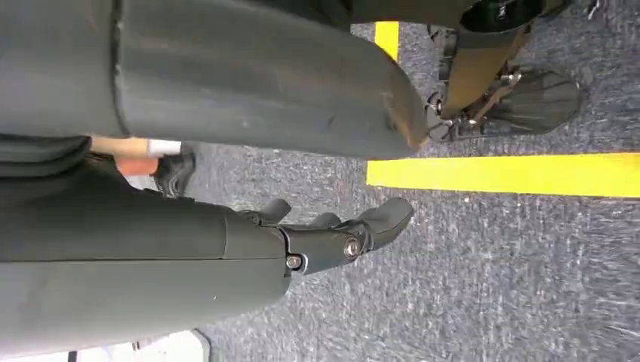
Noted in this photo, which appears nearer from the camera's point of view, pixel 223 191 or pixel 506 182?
pixel 506 182

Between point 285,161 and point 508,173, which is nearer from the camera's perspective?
point 508,173

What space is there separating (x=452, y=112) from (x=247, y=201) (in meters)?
0.71

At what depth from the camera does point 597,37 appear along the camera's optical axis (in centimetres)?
47.5

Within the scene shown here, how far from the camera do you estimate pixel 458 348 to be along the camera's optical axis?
57.6 cm

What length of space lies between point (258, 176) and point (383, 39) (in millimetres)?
533

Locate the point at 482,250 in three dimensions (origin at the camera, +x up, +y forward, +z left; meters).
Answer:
(-0.117, 0.562, -0.281)

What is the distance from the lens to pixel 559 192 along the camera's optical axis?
0.49 m

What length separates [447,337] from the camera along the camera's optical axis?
23.25 inches

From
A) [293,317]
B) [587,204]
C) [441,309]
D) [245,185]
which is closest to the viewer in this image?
[587,204]

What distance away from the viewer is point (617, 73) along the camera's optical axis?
1.501ft

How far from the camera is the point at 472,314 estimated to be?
0.56 meters

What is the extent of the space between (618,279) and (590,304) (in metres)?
0.05

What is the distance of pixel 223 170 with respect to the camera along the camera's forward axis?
3.819 feet

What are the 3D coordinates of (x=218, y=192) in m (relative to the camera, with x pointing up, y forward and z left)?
(-0.034, 1.173, 0.366)

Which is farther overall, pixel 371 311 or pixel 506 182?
pixel 371 311

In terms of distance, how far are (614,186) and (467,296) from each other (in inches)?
10.85

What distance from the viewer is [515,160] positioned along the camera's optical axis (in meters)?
0.54

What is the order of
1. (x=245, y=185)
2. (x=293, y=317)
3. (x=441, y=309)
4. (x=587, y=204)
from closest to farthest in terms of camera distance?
(x=587, y=204), (x=441, y=309), (x=293, y=317), (x=245, y=185)

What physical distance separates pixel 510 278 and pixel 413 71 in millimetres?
435

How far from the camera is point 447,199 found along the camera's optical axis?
0.61 metres

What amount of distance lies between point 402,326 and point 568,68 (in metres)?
0.54

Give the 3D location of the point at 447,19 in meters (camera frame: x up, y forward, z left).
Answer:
(0.114, 0.225, -0.089)
